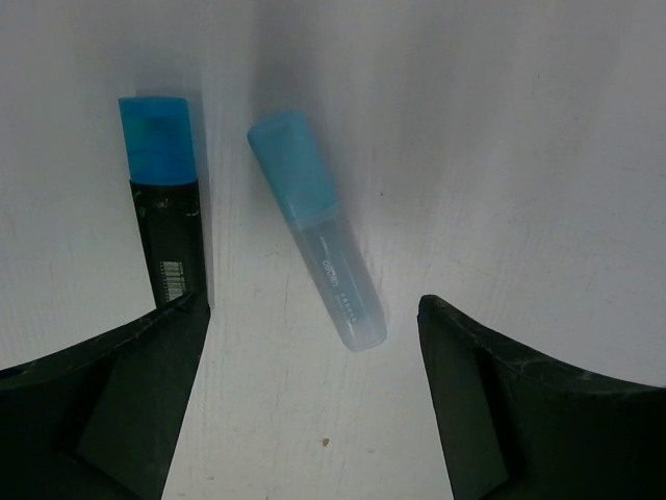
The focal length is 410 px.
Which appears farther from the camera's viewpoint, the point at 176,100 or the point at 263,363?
the point at 263,363

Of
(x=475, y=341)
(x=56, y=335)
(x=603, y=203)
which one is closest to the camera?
(x=475, y=341)

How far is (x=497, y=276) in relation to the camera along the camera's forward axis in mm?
200

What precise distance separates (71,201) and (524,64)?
20.1 cm

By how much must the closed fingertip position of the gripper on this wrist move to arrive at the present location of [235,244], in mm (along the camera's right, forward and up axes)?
(-37, 42, 21)

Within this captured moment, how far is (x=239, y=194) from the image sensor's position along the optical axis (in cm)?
18.1

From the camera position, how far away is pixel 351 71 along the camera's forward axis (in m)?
0.160

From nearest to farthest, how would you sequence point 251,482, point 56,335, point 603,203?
point 603,203, point 56,335, point 251,482

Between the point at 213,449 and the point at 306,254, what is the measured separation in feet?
0.489

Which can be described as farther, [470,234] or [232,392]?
[232,392]

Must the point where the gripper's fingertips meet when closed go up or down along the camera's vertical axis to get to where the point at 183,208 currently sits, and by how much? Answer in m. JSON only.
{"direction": "up", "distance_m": 0.035}

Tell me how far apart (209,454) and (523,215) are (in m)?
0.226

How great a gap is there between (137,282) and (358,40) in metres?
0.149

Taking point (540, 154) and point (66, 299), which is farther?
point (66, 299)

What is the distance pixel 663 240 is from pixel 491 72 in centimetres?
12.0

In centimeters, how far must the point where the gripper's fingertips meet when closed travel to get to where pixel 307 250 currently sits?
3.5

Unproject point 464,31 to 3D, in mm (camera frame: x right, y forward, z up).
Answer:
(53, 155, 85)

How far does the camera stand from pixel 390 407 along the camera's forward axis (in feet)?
0.775

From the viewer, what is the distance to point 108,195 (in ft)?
0.593

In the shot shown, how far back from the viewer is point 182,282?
0.185 metres

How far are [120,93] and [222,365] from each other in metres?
0.141

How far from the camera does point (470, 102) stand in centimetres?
16.6

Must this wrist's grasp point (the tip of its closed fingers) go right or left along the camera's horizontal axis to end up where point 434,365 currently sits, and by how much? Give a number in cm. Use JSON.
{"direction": "right", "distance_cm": 3.8}

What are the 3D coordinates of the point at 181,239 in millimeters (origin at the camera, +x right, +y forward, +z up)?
(-62, 175, 6)

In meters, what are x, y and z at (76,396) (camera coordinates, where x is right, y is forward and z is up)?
(-0.046, 0.074, -0.026)

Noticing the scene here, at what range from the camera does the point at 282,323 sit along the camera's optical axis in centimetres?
21.1

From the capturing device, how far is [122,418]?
0.090 metres
